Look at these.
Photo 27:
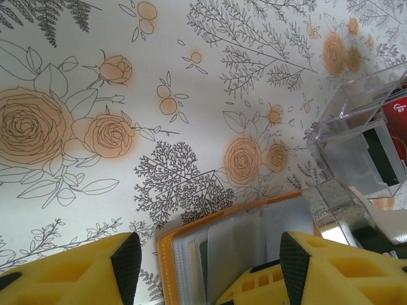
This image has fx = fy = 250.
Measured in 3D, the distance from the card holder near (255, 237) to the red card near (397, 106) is 181 mm.
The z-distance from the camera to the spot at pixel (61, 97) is 133 mm.
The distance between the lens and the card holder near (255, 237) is 194 mm.
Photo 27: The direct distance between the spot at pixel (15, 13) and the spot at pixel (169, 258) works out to 159 mm.
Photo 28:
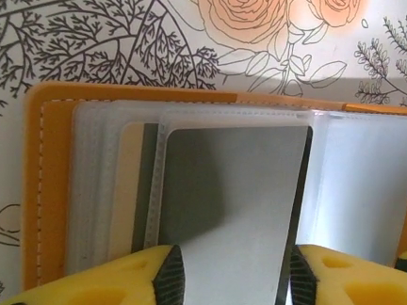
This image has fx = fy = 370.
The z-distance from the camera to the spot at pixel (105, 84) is 92 mm.
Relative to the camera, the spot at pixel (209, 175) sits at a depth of 95 mm.
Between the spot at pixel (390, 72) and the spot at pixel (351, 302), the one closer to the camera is the spot at pixel (351, 302).
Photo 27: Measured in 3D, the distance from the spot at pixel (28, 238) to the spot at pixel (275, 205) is 167 mm.
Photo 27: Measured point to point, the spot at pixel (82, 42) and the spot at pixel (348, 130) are 234 mm apart.
